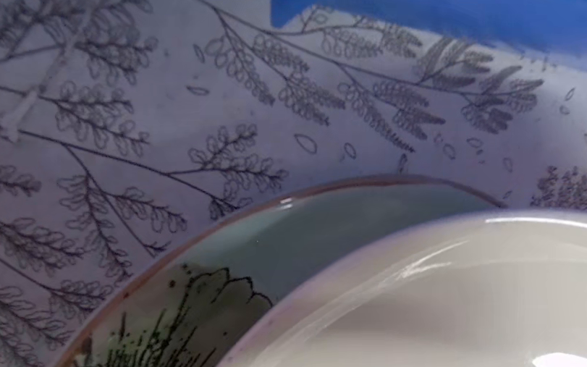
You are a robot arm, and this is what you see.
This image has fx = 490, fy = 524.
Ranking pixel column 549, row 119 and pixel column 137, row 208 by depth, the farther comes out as pixel column 549, row 119.
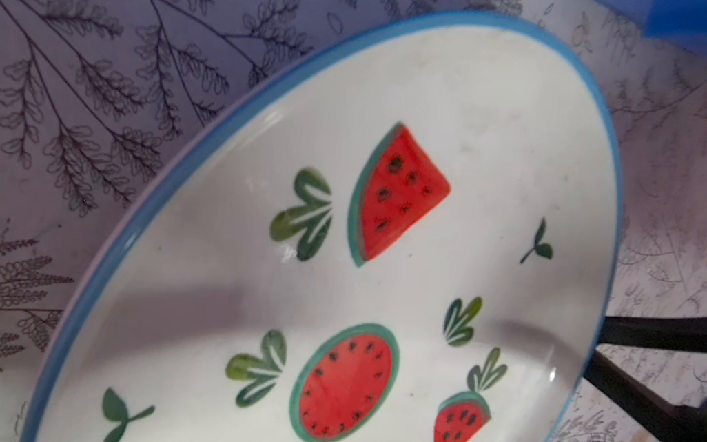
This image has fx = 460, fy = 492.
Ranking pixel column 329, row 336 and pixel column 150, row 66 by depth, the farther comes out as pixel column 329, row 336.
